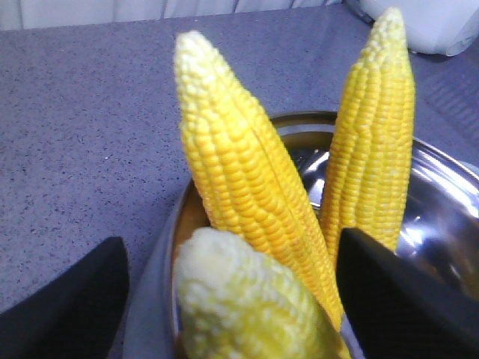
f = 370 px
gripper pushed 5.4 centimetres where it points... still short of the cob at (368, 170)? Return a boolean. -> true
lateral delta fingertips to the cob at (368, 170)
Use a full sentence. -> The side-to-side move that centers the gripper on the cob at (368, 170) is 8.1 centimetres to the right.
